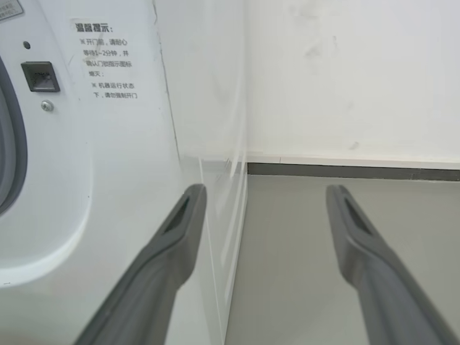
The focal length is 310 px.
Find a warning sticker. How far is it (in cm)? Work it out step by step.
Location: (107, 63)
Edges: (96, 20), (117, 102)
Apparent size = √((117 − 96)² + (102 − 20)²) = 85 px
True size ≈ 5.0 cm
Distance from the camera = focal length × true size / apparent size = 310 × 5.0 / 85 = 18.2 cm
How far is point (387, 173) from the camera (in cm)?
93.2
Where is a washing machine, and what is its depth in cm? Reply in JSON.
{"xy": [58, 105], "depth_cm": 23.3}
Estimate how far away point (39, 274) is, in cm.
33.3
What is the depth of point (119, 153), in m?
0.231
